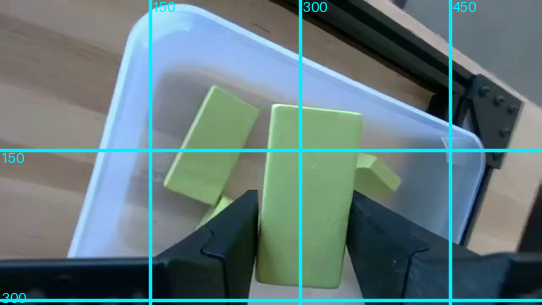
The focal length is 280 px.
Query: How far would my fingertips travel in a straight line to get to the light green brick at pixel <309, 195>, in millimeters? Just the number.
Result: 19
